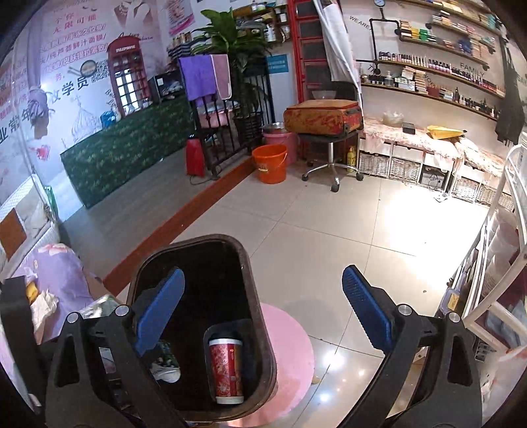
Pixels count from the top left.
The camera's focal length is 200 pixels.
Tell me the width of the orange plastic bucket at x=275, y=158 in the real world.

24.1 cm

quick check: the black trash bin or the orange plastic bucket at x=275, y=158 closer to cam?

The black trash bin

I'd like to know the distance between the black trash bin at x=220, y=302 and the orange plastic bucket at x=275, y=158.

128.7 cm

